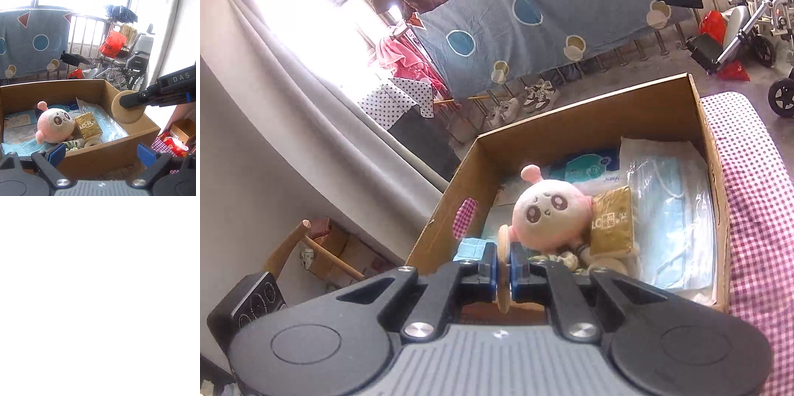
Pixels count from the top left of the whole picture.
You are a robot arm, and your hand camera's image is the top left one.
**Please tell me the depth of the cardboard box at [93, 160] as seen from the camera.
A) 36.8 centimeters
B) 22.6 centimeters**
B

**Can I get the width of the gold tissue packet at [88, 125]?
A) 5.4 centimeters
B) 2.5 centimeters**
A

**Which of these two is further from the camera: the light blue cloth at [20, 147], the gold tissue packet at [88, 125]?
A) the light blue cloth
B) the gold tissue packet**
B

